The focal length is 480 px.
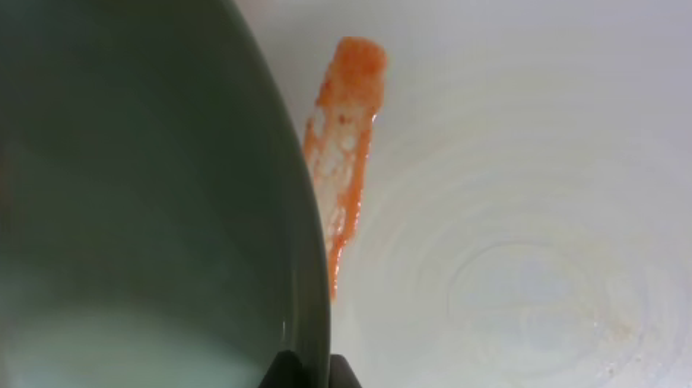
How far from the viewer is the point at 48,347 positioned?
0.389 feet

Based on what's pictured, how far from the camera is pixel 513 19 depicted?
0.320 ft

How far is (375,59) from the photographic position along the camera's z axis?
0.330 ft

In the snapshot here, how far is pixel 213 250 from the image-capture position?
0.361 feet

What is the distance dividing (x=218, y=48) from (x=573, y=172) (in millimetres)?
82

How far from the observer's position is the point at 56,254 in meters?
0.113

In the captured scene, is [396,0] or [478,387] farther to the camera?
[478,387]

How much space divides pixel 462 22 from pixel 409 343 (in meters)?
0.074

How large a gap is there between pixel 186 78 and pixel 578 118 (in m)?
0.085

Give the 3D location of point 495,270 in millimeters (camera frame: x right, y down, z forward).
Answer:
(34, 18, 113)

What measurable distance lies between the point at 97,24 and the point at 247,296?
7.0cm

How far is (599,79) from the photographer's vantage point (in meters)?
0.100

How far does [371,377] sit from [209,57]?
0.281ft

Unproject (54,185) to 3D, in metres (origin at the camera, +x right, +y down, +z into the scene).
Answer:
(-0.071, -0.002, 0.109)

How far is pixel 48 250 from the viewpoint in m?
0.113

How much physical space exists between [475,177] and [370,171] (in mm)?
23

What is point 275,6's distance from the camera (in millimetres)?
96

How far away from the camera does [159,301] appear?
114 mm

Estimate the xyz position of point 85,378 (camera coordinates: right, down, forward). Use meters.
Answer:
(-0.070, 0.049, 0.119)
